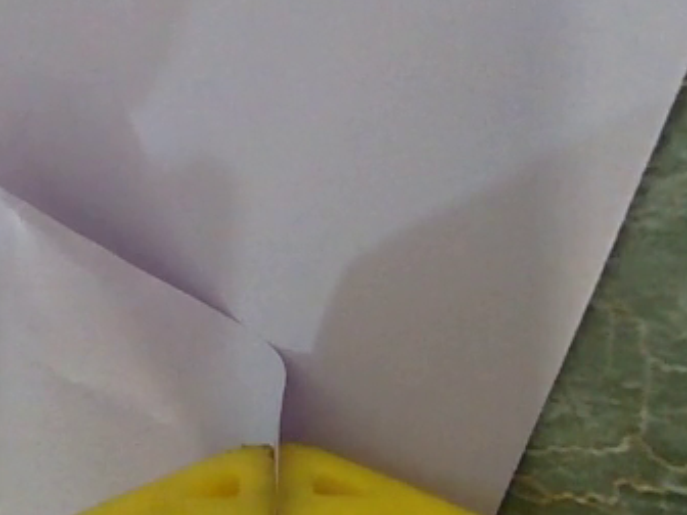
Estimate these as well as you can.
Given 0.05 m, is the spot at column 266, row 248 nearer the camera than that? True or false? False.
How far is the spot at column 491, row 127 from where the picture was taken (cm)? 8.2
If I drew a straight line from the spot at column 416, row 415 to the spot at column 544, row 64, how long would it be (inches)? 1.5
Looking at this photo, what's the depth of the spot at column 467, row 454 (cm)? 8.6
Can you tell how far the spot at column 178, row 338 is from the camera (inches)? 4.1
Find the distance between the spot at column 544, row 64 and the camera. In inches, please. 3.1
